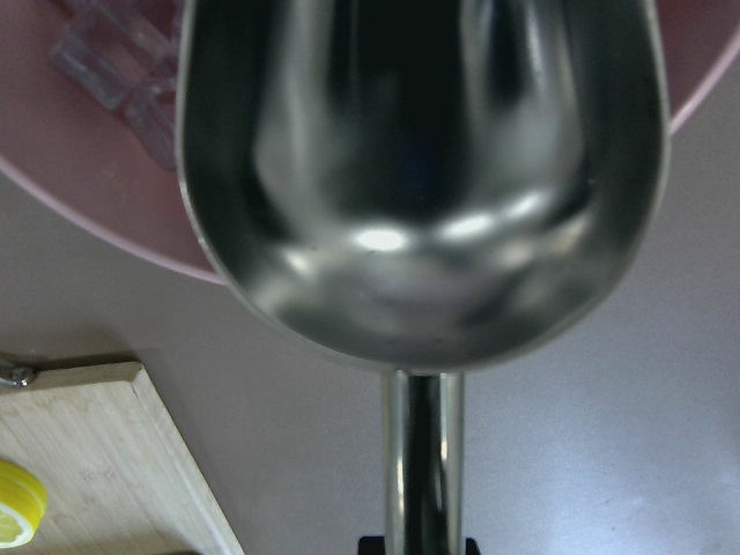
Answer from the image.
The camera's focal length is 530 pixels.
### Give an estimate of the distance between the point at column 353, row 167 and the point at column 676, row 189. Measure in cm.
18.0 cm

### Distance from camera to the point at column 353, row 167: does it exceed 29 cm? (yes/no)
no

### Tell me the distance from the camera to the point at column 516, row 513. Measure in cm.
37.1 cm

